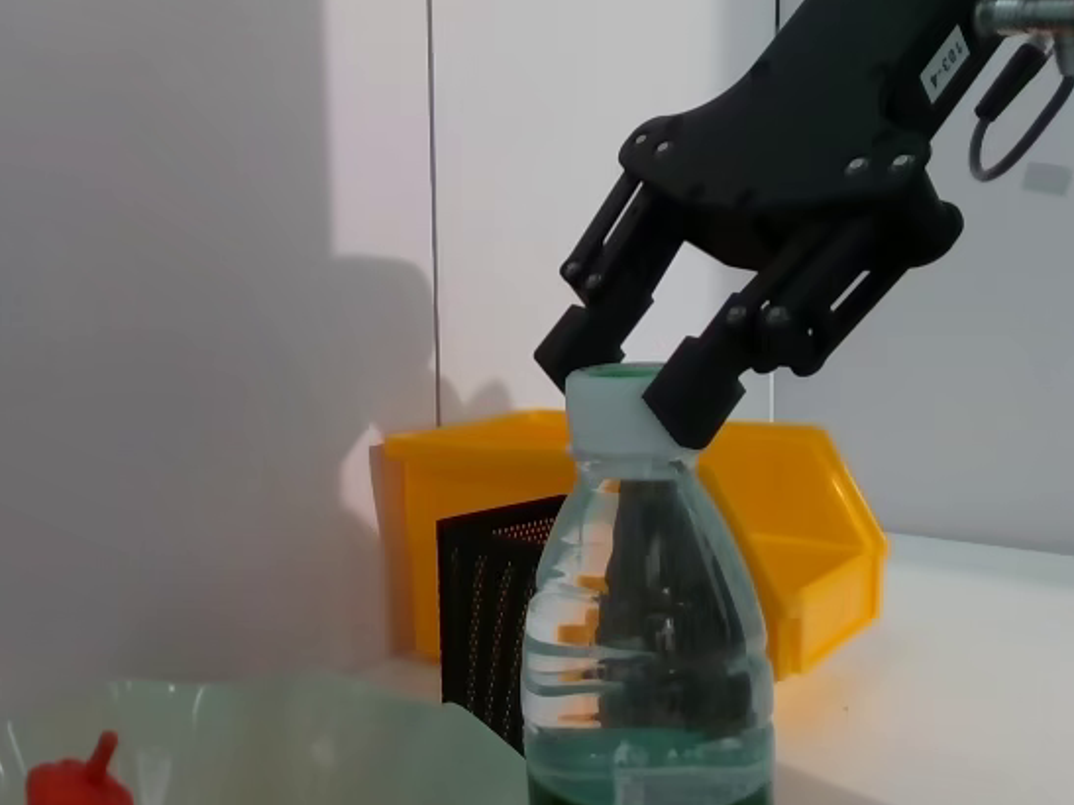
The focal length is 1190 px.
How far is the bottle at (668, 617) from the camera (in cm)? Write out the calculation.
Actual size ≈ 5.4 cm
Edges: (527, 617), (760, 617)
Size in pixels = 760 - 527 = 233 px
Depth = focal length * actual size / size in pixels = 1190 * 5.4 / 233 = 27.6 cm
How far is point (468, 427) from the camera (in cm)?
67.0
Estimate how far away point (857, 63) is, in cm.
29.2
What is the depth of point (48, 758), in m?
0.413
